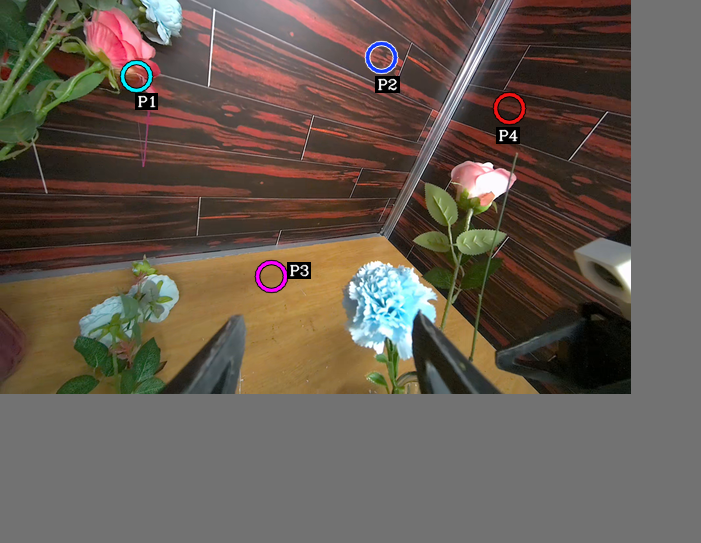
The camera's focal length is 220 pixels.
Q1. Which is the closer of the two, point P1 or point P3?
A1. Looks like point P1.

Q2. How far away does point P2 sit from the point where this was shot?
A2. That's 54.3 cm.

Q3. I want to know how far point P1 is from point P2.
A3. Straight line: 49.6 cm.

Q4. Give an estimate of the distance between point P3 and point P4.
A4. Best guess: 81.2 cm.

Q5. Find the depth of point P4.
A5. It's roughly 64.5 cm from the lens.

